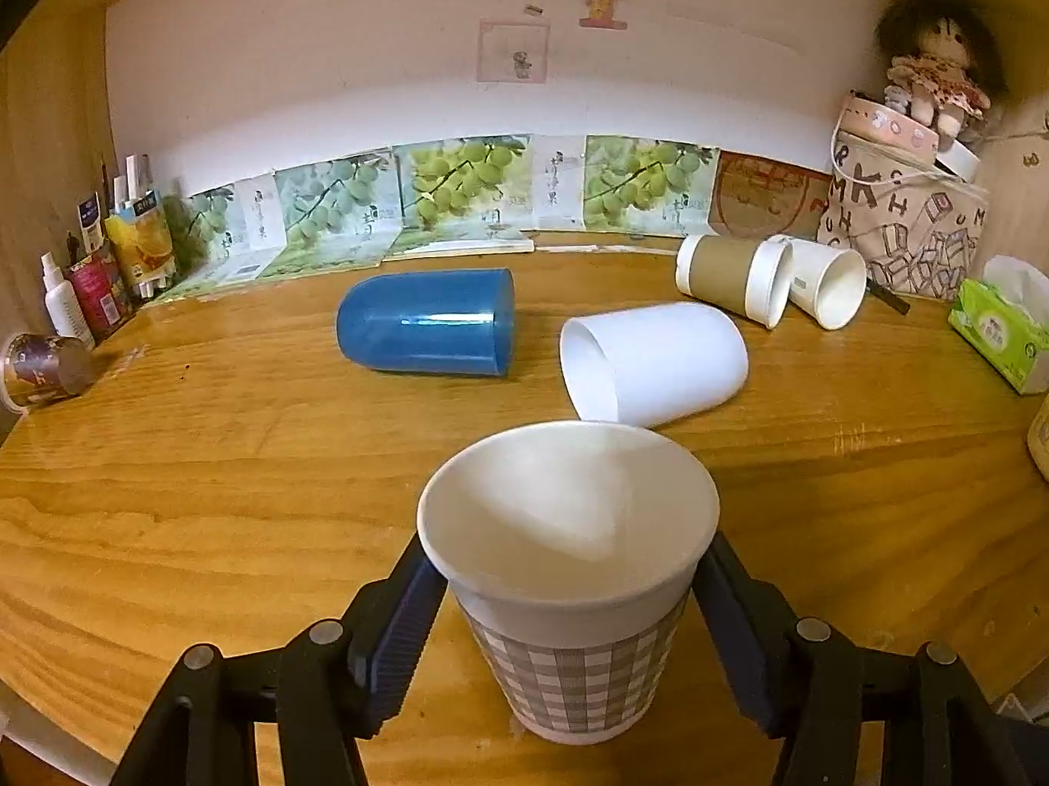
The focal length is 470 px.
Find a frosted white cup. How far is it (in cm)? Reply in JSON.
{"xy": [646, 367], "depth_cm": 22.3}
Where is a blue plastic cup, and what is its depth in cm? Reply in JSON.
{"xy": [435, 319], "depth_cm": 24.7}
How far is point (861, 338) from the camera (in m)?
0.347
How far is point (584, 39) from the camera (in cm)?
36.7
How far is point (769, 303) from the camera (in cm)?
31.0
